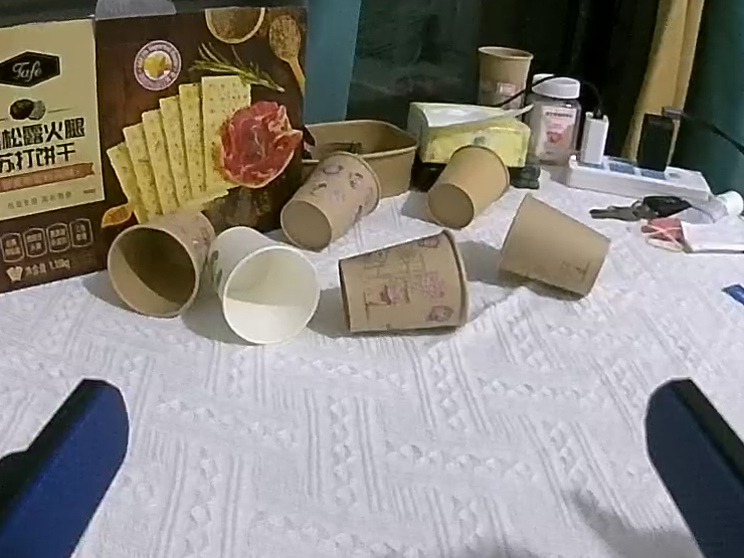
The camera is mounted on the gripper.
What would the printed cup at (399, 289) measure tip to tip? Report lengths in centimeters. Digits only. 8.7
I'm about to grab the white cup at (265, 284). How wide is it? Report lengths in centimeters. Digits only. 8.4
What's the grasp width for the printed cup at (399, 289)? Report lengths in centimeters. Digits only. 6.1
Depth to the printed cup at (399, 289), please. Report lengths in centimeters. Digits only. 42.6
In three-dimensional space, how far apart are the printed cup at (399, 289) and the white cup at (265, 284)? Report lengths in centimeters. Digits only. 9.4
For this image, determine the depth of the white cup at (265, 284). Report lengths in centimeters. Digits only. 42.7
